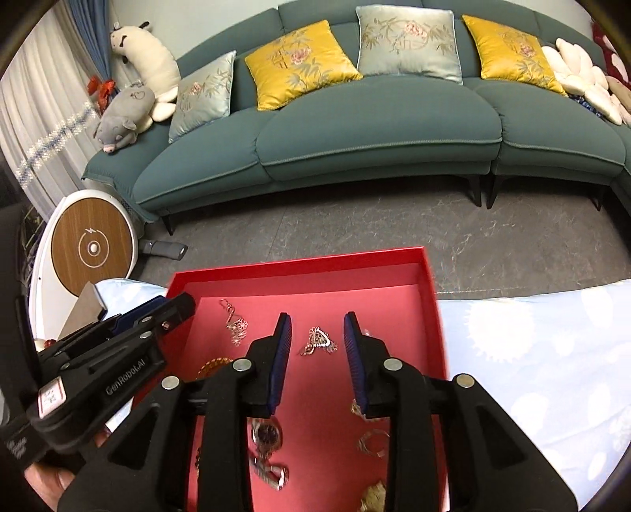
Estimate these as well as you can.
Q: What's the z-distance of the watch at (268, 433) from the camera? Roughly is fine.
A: It's 14 centimetres away.
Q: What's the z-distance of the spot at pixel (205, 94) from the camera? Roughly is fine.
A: The spot at pixel (205, 94) sits about 84 centimetres away.
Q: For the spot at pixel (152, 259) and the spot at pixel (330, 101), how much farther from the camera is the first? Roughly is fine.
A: 43 centimetres farther.
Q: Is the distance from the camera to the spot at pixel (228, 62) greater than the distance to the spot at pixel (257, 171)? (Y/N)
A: Y
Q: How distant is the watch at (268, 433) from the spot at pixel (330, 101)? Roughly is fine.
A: roughly 78 centimetres
